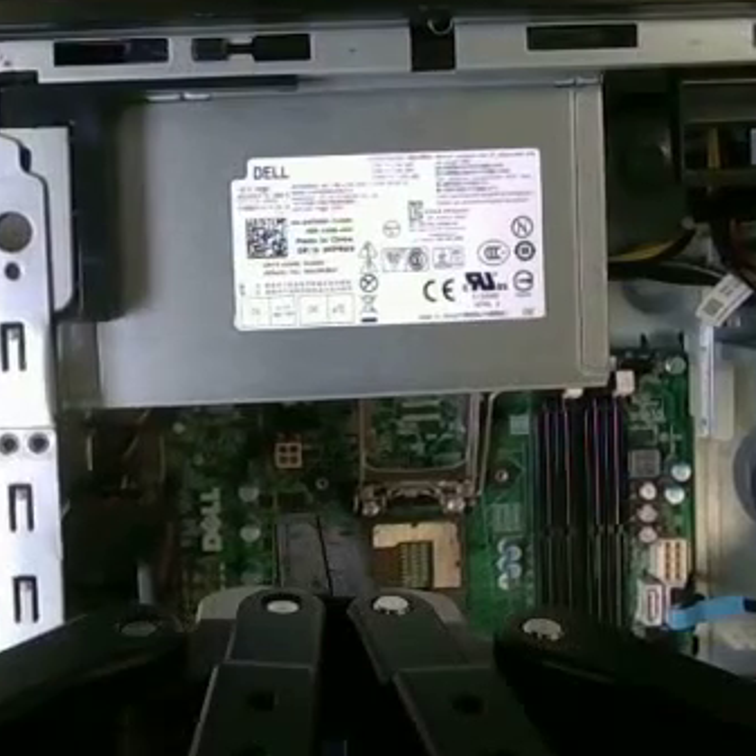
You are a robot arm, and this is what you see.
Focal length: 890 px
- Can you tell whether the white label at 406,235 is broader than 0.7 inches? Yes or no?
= Yes.
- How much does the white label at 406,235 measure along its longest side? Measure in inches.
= 3.0
